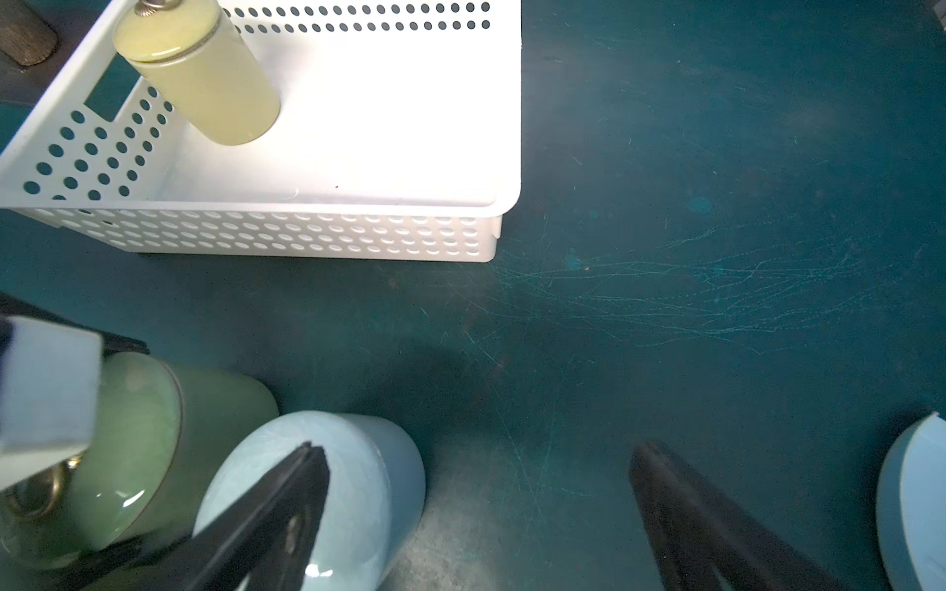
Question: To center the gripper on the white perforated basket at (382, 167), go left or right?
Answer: left

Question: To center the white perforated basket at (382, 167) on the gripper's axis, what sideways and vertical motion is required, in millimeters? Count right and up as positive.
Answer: [-86, 41]

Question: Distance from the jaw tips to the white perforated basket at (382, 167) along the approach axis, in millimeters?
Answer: 257

